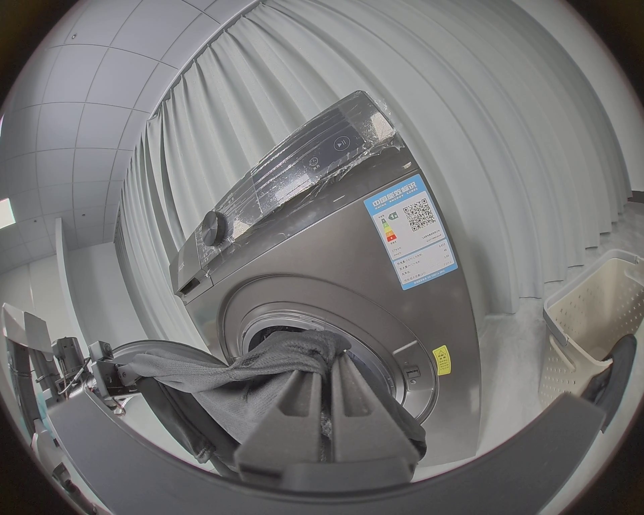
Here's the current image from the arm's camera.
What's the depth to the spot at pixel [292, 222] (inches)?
8.4 in
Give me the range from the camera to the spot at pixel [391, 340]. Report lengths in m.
0.212 m
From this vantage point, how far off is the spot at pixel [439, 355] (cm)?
18.3 cm
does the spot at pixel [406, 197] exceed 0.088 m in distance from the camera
yes
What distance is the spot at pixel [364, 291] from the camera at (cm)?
20.4 cm
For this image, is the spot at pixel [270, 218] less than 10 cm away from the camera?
no
